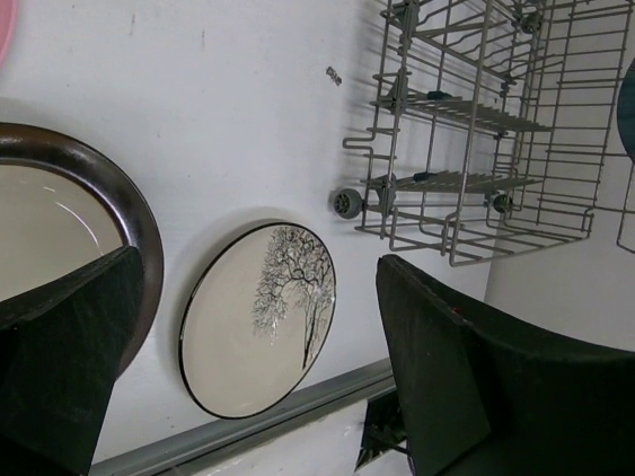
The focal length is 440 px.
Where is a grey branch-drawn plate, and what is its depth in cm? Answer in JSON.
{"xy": [259, 309], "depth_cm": 48.3}
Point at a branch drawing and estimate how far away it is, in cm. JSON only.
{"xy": [298, 273], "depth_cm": 50.7}
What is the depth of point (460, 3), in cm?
59.4
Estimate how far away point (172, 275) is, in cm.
40.5
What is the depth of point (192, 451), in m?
0.46
